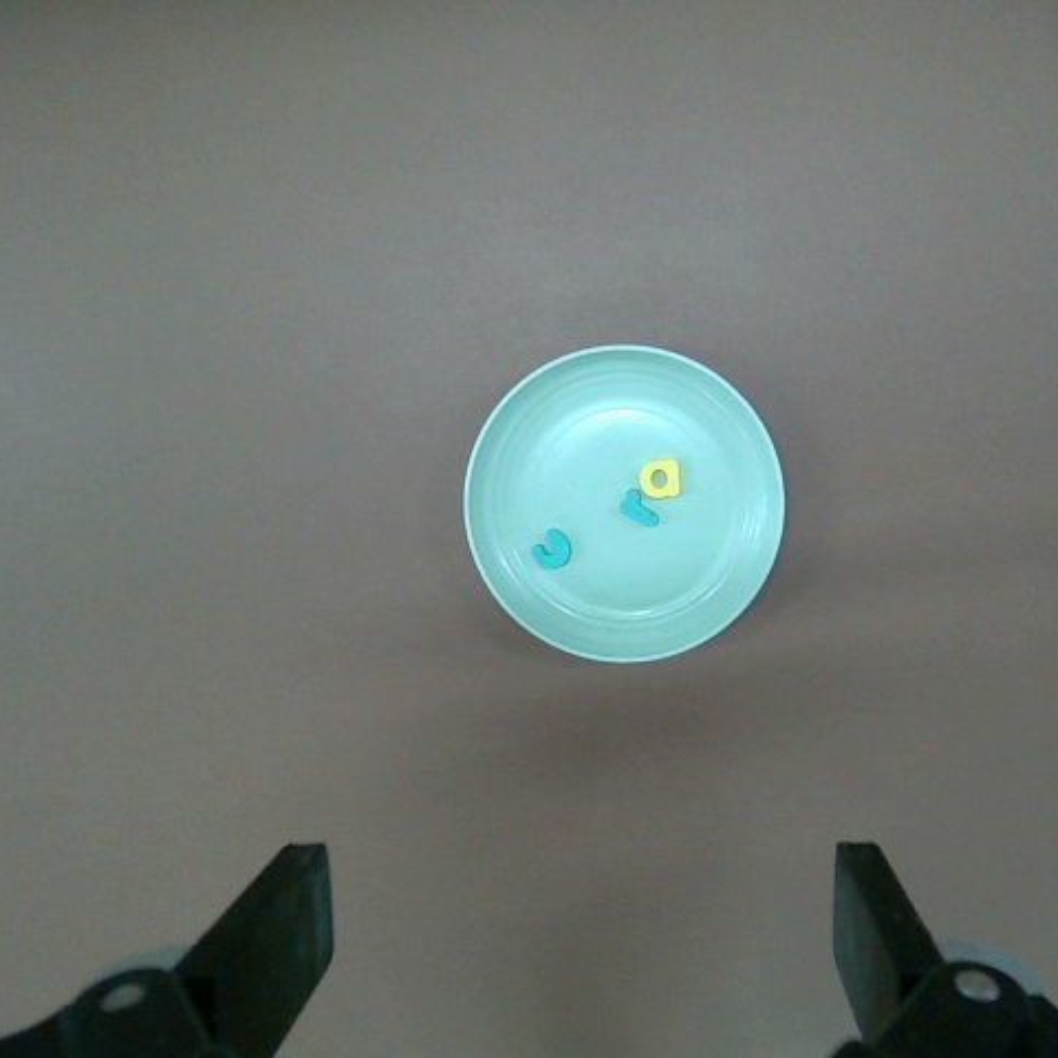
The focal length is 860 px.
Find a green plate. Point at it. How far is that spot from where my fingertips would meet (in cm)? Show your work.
Where the fingertips would meet: pixel (585, 861), depth ≈ 16.4 cm
Green plate: pixel (640, 594), depth ≈ 55.3 cm
Forward = object depth - fingertip depth = 55.3 - 16.4 = 38.9 cm
Right of the fingertips ≈ 1.1 cm
Down from the fingertips ≈ -2.7 cm
Straight-line distance = √(forward² + right² + down²) = √(38.9² + 1.1² + (-2.7)²) = 39.0 cm
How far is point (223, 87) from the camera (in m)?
0.510
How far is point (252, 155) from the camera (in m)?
0.516
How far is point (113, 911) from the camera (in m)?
0.590
